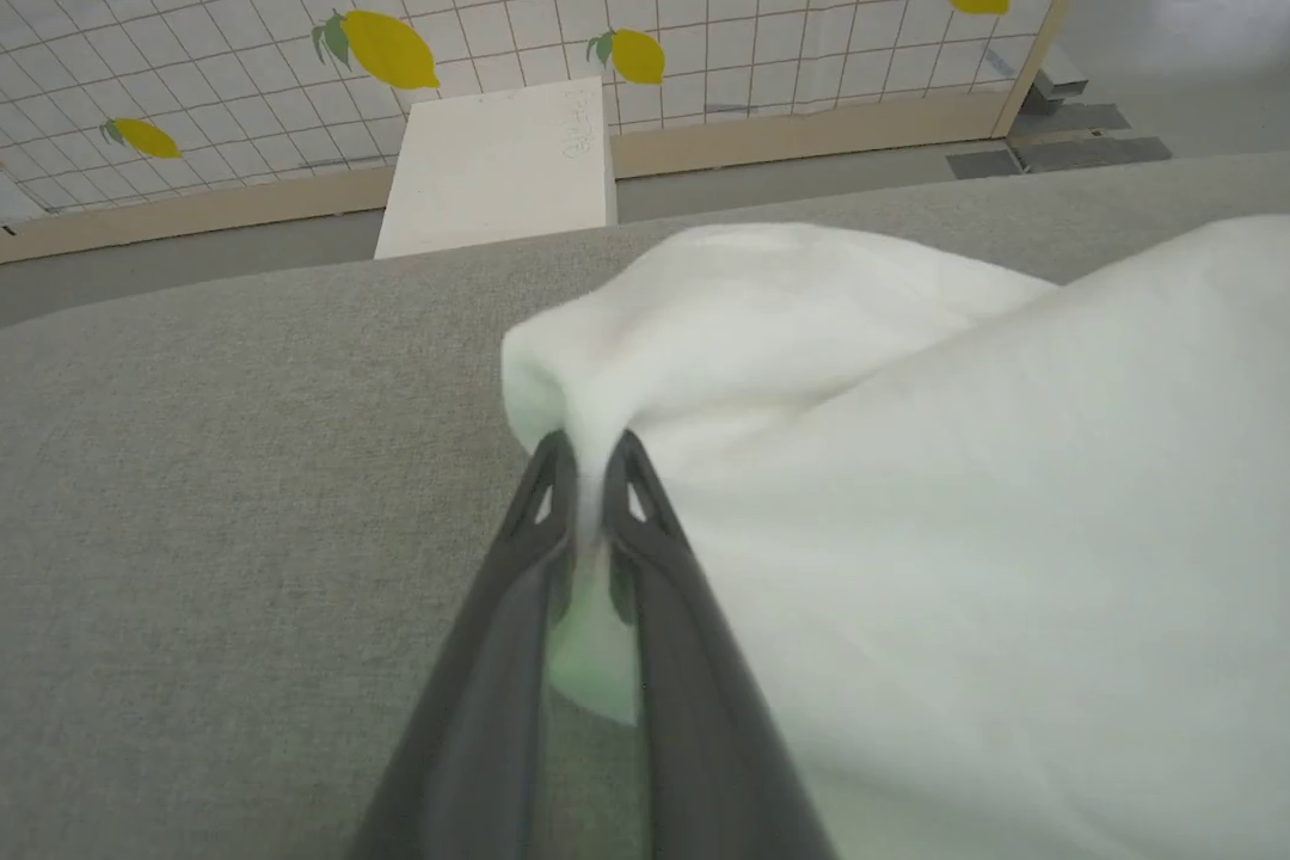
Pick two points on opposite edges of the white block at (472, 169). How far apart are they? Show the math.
Actual size ≈ 22.7 cm
Edges: (393, 181), (608, 150)
Size in pixels = √((608 − 393)² + (181 − 150)²) = 217 px
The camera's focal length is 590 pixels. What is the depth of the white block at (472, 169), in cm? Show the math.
Depth = focal length × actual size ÷ size in pixels = 590 × 22.7 ÷ 217 = 61.7 cm
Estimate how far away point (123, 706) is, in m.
0.145
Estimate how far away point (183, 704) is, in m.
0.143
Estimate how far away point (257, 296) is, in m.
0.232
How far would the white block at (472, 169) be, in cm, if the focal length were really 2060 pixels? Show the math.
Depth = focal length × actual size ÷ size in pixels = 2060 × 22.7 ÷ 217 = 215.5 cm
